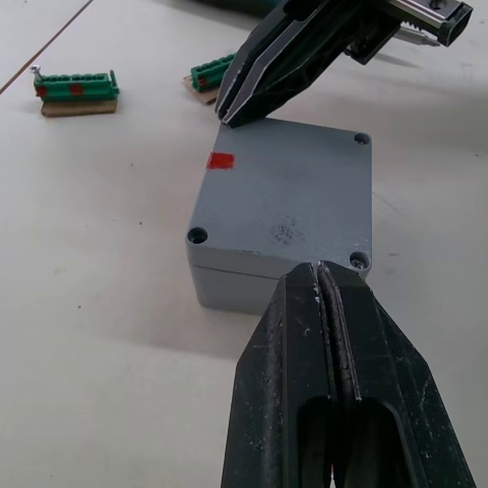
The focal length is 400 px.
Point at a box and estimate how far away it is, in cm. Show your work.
Pixel: (285, 198)
Endpoints: (192, 216), (370, 216)
Size in pixels = 370 - 192 = 178 px
True size ≈ 6.9 cm
Distance from the camera = focal length · true size / size in pixels = 400 · 6.9 / 178 = 15.5 cm
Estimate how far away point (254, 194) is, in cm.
15.9
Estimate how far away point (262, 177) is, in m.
0.163
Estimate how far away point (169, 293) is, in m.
0.195
